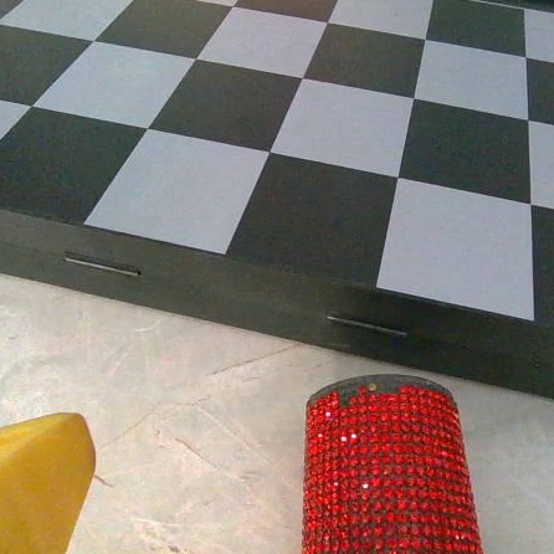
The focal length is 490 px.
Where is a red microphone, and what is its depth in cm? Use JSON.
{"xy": [386, 482], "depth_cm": 10.1}
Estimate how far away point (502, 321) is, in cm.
12.0
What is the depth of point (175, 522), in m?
0.126
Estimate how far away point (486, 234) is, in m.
0.135
